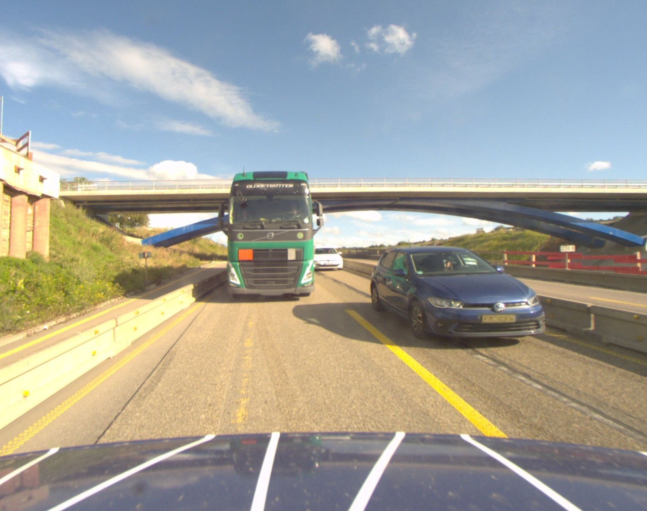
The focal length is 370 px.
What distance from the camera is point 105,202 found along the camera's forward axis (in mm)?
38377

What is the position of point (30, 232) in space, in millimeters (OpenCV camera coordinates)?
(-13032, -993, 14792)

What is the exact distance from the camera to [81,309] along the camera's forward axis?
7.99 meters

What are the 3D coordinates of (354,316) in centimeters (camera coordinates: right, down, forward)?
(65, 140, 870)

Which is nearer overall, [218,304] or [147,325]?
[147,325]

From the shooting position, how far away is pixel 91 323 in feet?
25.6

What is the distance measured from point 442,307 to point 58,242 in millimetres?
18854

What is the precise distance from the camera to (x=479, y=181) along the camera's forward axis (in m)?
42.7

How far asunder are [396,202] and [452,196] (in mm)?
6179

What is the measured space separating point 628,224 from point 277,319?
65265mm

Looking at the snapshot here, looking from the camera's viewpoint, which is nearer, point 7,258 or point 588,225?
point 7,258

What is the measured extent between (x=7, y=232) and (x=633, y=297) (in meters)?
22.1

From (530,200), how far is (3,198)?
49417 millimetres

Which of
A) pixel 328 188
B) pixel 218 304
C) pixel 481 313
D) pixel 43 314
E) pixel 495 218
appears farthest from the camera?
pixel 495 218

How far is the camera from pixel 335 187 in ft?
132

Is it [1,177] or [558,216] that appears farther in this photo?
[558,216]

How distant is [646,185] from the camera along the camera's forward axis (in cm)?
4591

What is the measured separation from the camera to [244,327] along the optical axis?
7.60 metres

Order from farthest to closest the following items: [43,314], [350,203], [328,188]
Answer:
[350,203] → [328,188] → [43,314]

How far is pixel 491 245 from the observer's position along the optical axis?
80.1 metres

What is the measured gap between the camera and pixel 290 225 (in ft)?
34.4

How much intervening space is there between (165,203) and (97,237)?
17686 millimetres

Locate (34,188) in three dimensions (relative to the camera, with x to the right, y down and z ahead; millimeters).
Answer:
(-12464, -2869, 14357)
